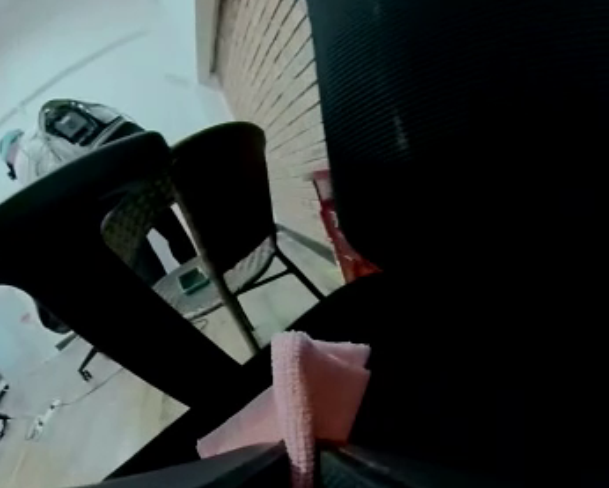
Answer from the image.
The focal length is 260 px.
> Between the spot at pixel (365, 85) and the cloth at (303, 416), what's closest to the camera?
Should be the cloth at (303, 416).
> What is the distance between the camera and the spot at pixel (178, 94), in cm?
212.3 cm from the camera.
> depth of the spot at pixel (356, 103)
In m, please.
Roughly 0.191 m.
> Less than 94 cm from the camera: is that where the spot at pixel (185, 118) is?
No.
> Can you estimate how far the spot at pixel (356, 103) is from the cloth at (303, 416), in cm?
That's roughly 20.4 cm.
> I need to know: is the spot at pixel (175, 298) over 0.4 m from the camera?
Yes.
